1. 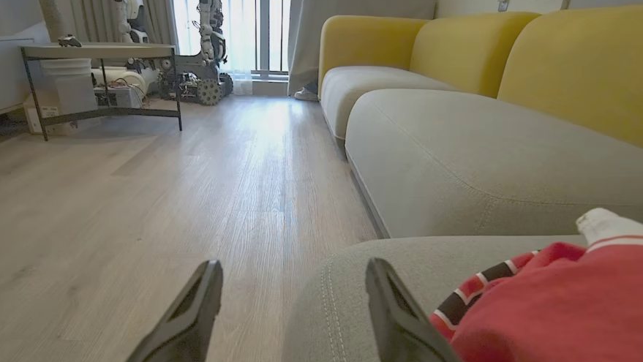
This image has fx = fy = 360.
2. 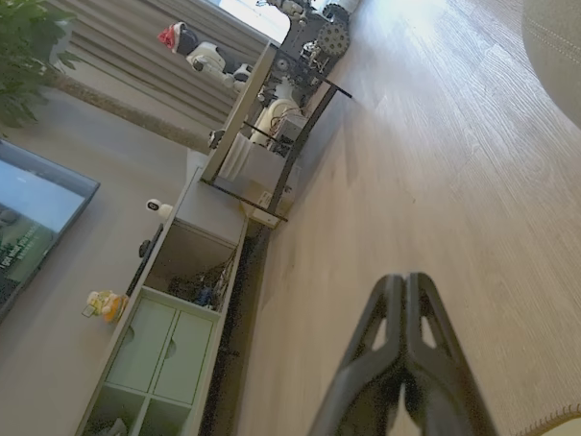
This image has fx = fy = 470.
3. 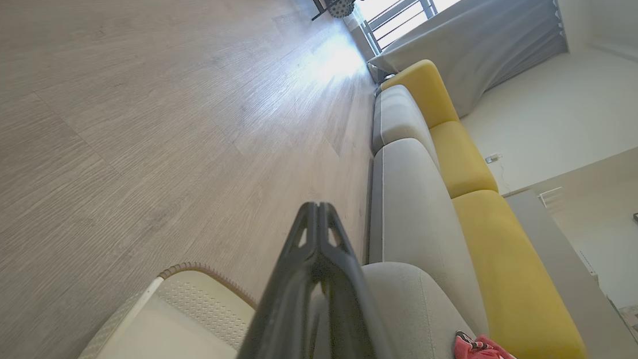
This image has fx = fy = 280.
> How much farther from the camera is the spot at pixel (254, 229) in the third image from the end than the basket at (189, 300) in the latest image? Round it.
0.7 metres
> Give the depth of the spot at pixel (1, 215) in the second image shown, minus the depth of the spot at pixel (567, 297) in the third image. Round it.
1.1 metres
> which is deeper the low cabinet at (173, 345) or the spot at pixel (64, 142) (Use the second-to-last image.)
The spot at pixel (64, 142)
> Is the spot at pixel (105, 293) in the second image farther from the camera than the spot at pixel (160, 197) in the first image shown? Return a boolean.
True
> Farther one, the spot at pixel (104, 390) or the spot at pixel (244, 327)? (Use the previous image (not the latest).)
The spot at pixel (244, 327)
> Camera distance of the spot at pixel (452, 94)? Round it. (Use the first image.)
1.4 metres
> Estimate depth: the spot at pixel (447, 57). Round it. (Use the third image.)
3.1 metres
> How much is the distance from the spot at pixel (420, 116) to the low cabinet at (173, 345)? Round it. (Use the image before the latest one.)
1.2 metres
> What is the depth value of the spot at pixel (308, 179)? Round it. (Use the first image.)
1.5 metres
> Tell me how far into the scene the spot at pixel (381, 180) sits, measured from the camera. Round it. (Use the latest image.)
1.5 metres
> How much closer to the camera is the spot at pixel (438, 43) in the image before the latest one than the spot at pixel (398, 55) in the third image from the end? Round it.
1.1 metres
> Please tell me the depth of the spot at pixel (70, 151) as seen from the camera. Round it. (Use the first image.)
1.7 metres
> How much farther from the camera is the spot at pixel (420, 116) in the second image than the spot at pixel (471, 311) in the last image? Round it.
0.4 metres
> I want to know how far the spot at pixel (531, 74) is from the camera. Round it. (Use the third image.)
3.2 metres
